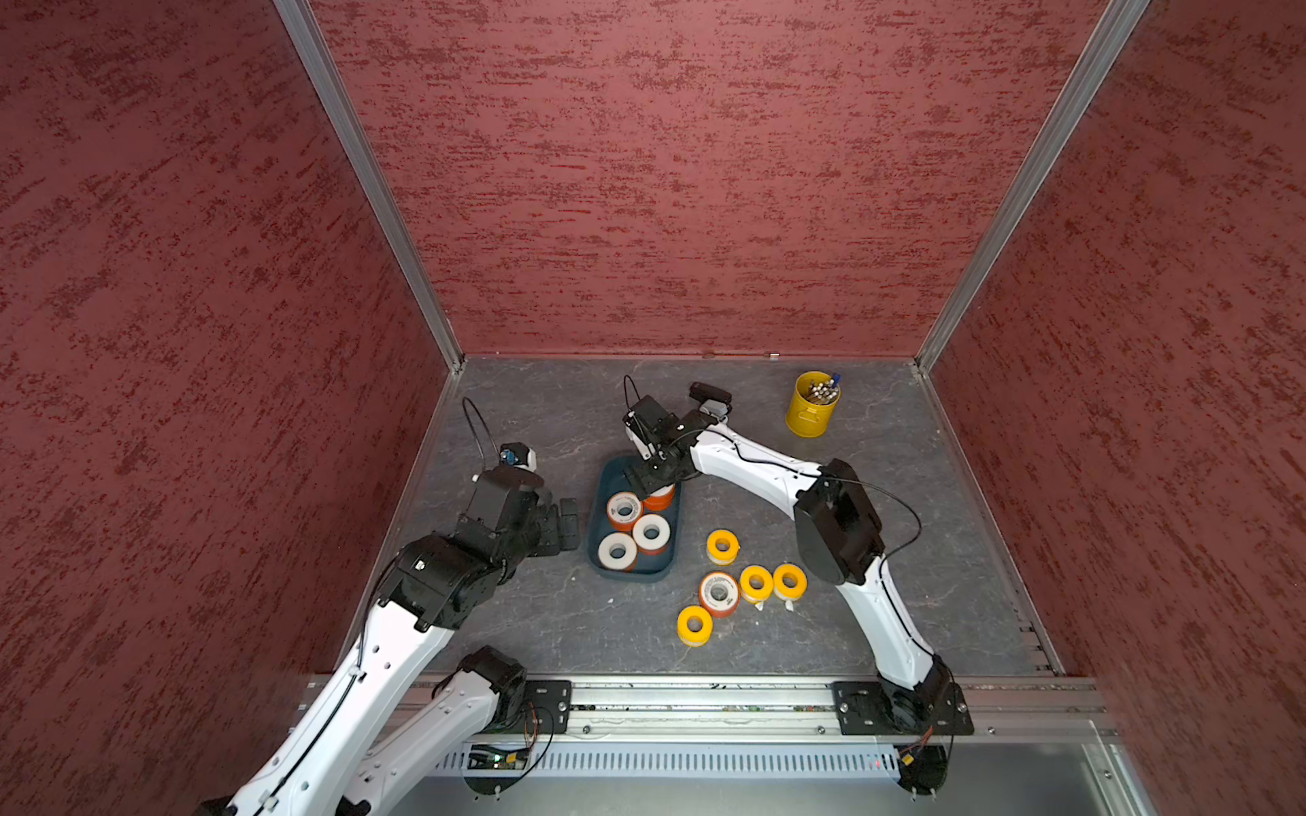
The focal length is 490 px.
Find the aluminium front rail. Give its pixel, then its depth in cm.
(601, 709), 76.8 cm
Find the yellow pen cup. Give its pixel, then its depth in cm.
(816, 393), 94.3 cm
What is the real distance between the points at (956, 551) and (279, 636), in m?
1.125
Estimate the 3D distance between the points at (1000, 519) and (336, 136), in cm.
142.3
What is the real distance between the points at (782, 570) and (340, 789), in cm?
66.7
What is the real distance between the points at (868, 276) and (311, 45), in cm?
106.2
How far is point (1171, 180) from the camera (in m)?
0.662
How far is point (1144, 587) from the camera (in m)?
0.697
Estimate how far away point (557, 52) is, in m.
0.755
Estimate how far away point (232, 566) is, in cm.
63.3
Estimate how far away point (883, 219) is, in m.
0.979
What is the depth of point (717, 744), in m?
0.732
